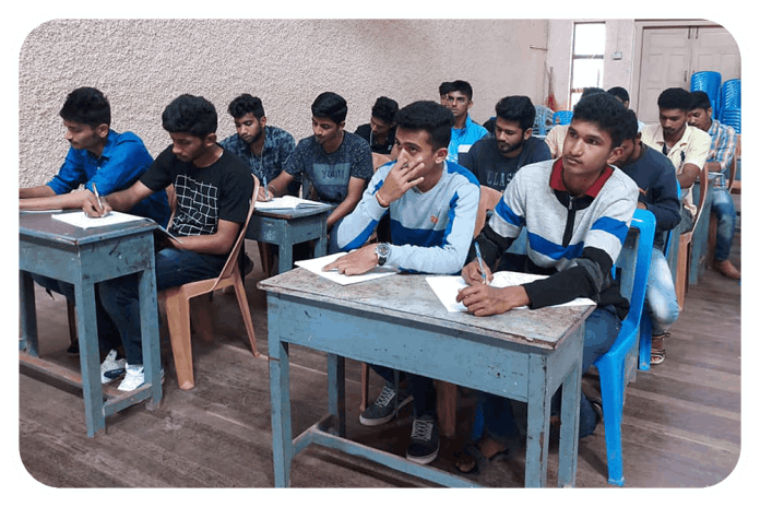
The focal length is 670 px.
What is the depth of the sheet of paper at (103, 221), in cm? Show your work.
Edge pixels: (54, 219), (143, 218)
True size ~ 30.0 cm
Size in pixels = sqrt((143 - 54)**2 + (219 - 218)**2) = 89 px
Depth = focal length * true size / size in pixels = 670 * 30.0 / 89 = 225.8 cm
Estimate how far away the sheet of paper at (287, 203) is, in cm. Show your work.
Edge pixels: (255, 205), (320, 203)
True size ~ 29.5 cm
Size in pixels = sqrt((320 - 255)**2 + (205 - 203)**2) = 65 px
Depth = focal length * true size / size in pixels = 670 * 29.5 / 65 = 304.1 cm
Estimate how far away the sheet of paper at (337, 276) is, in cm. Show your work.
Edge pixels: (294, 262), (398, 272)
True size ~ 26.8 cm
Size in pixels = sqrt((398 - 294)**2 + (272 - 262)**2) = 104 px
Depth = focal length * true size / size in pixels = 670 * 26.8 / 104 = 172.7 cm
